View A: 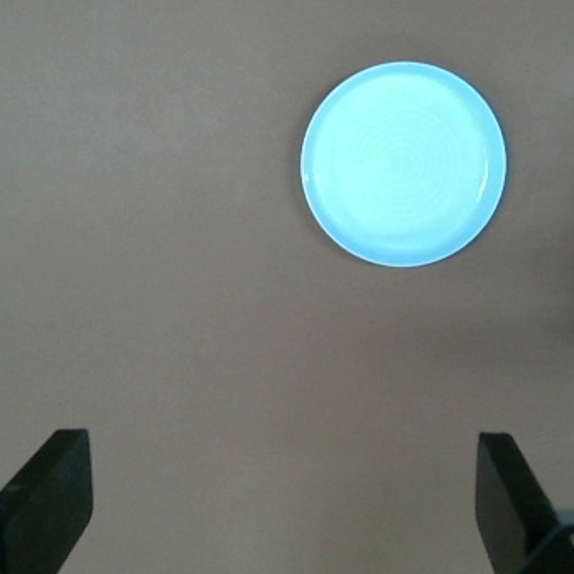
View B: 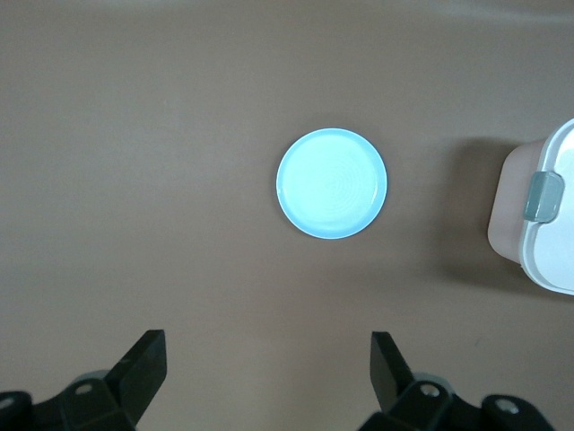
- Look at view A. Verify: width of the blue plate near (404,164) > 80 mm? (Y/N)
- Y
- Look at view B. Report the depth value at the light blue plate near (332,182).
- The distance between the lens and the light blue plate near (332,182) is 599 mm.
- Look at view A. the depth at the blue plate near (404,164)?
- The depth of the blue plate near (404,164) is 608 mm.
